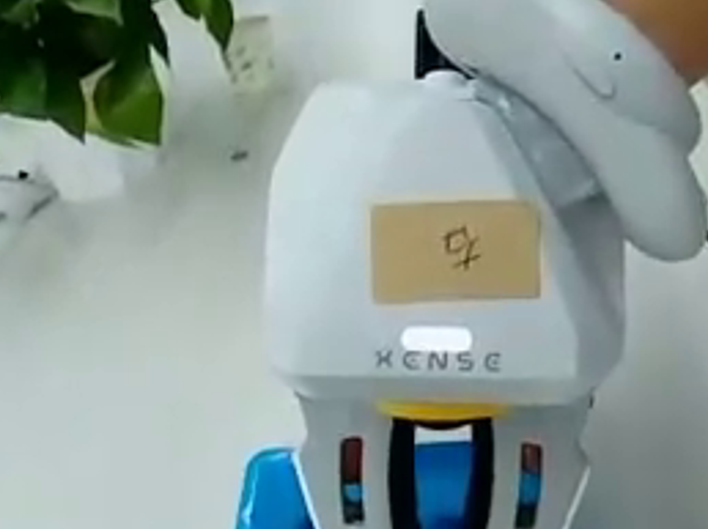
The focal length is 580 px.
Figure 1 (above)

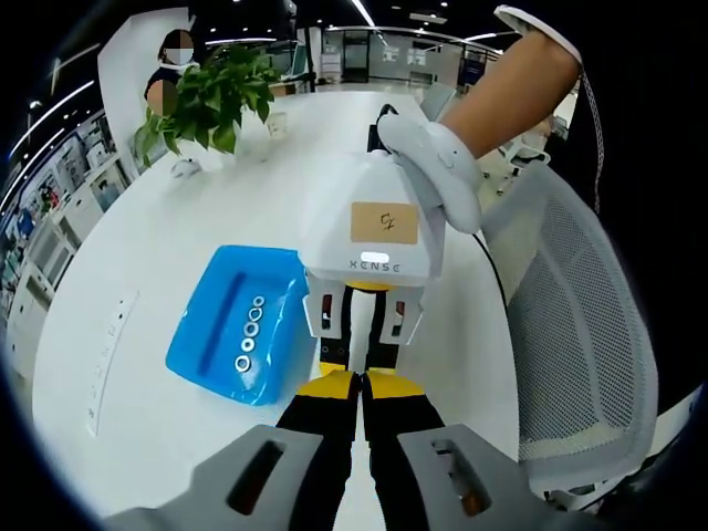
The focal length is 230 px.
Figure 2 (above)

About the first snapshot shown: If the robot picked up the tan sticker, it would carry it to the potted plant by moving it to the left in the frame.
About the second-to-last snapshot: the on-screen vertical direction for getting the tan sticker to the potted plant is up
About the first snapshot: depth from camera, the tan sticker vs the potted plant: closer
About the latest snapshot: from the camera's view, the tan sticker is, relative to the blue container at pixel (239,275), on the right.
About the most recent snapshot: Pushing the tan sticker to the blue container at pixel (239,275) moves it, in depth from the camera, farther
